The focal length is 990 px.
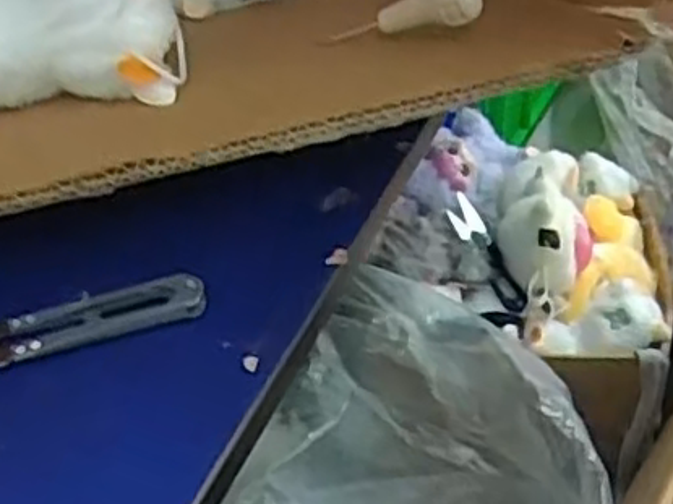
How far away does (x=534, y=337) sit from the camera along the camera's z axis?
80.3 cm

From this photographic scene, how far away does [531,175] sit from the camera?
2.785 ft

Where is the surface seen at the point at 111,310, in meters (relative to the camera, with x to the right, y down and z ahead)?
(-0.082, 0.021, 0.362)

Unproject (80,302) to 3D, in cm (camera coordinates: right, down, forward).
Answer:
(-9.3, 1.8, 36.4)

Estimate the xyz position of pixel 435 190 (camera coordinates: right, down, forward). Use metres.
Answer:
(0.092, -0.057, 0.922)

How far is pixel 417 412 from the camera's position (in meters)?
0.785

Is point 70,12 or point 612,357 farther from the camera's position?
point 612,357

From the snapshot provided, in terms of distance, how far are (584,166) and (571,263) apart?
0.538 feet

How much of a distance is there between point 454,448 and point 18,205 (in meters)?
0.481

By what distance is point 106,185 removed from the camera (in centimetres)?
36.4

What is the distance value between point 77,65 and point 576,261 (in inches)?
20.21

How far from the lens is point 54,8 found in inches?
15.95

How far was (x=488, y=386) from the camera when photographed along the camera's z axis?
2.460 ft

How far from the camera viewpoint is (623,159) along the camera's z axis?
970mm

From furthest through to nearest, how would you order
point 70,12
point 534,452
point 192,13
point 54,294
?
point 534,452 → point 192,13 → point 70,12 → point 54,294

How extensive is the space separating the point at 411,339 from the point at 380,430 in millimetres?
83

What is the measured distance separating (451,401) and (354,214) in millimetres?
365

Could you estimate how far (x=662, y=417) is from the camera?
0.830 meters

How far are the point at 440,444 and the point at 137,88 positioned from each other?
0.447 metres

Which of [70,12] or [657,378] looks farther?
[657,378]

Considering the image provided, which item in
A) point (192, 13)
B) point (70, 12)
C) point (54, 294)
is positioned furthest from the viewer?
point (192, 13)

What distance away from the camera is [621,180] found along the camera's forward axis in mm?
948

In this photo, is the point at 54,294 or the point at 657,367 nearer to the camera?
the point at 54,294
